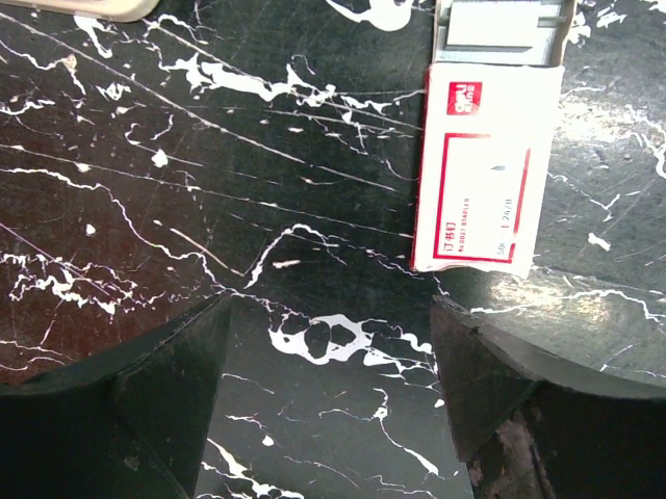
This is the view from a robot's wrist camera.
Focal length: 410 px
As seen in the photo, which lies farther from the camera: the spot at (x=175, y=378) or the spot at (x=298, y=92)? the spot at (x=298, y=92)
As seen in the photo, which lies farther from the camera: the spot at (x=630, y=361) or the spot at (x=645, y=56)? the spot at (x=630, y=361)
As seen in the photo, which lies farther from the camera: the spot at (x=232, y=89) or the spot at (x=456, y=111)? the spot at (x=232, y=89)
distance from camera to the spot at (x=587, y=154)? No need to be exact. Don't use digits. thirteen centimetres
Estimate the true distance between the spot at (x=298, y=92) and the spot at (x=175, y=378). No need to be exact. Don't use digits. ten centimetres
